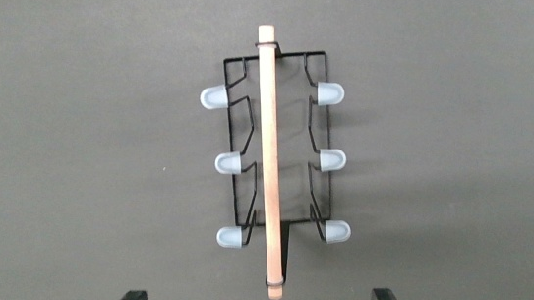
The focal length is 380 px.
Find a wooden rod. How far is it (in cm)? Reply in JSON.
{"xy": [266, 30], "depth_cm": 32.0}
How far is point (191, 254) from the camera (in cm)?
54.6
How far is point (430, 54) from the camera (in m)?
0.486
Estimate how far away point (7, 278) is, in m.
0.556
